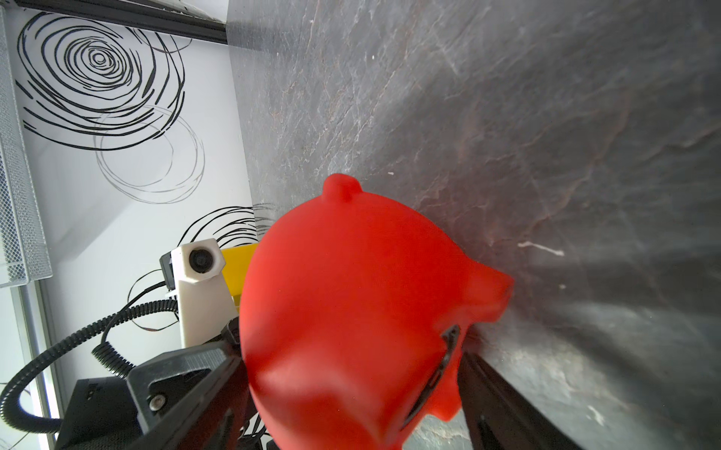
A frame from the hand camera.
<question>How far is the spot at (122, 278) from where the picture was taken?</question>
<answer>51.6 cm</answer>
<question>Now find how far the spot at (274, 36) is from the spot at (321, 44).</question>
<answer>14.0 cm</answer>
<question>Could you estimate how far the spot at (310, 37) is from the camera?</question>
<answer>23.4 cm</answer>
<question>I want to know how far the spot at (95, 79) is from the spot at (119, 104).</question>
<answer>5.4 cm</answer>
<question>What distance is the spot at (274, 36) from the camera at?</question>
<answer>31.5 cm</answer>
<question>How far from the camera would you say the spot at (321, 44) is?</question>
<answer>21.9 cm</answer>
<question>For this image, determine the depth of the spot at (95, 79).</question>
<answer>51.0 cm</answer>
